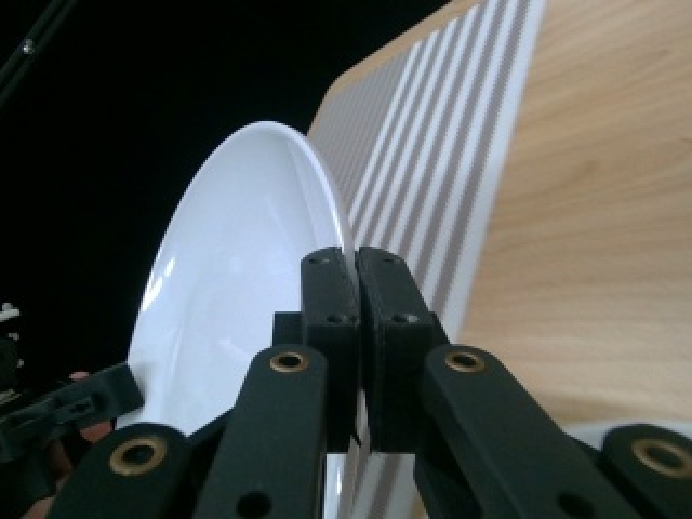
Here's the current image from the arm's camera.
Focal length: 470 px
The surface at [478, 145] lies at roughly 0.324 m from the camera.
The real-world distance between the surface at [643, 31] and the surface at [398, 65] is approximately 0.259 m.
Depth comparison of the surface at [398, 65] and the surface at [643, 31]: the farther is the surface at [398, 65].
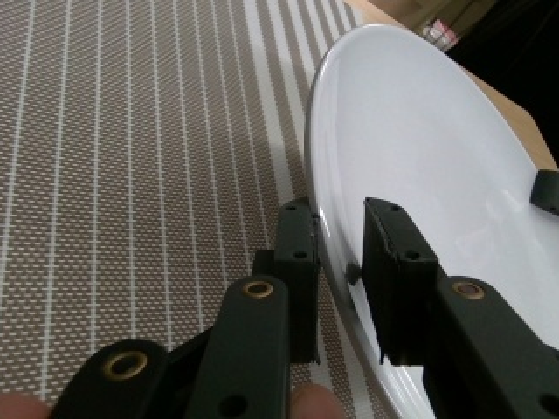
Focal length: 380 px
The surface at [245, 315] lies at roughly 0.063 m from the camera.
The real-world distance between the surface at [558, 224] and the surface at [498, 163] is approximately 0.051 m.
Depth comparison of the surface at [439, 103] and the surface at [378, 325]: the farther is the surface at [439, 103].
